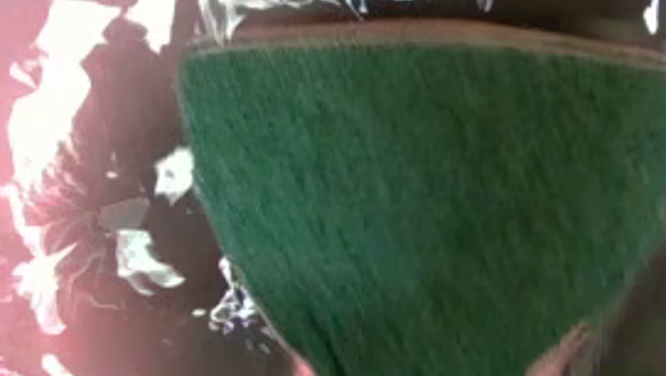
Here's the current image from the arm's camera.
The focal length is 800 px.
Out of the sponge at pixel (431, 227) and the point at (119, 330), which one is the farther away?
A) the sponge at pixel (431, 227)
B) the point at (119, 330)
B
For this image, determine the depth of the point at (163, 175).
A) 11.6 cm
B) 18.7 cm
A
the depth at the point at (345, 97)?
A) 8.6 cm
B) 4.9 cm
A
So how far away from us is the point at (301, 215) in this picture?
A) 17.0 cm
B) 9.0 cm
B
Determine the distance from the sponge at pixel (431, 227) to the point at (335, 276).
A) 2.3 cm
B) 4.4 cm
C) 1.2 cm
C
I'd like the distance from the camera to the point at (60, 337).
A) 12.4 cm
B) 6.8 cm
A
